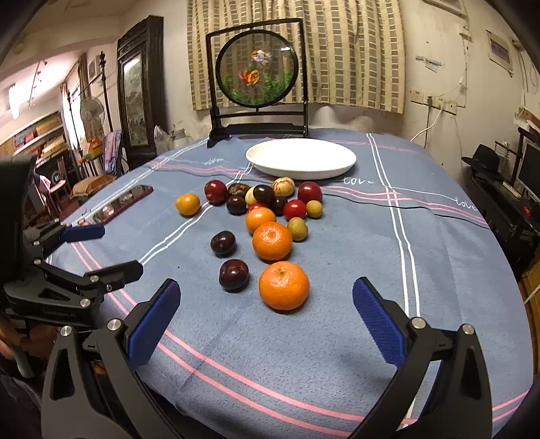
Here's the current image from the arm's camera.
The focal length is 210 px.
Which is at a greater distance from the camera, pixel (388, 207) or pixel (356, 108)?

pixel (356, 108)

Is it more than 90 centimeters from the camera to pixel (182, 97)?

yes

Identify the one closer to the camera: pixel (215, 350) or pixel (412, 115).

pixel (215, 350)

How far away does pixel (212, 224) sit from the point where this was shot?

29.9 centimeters

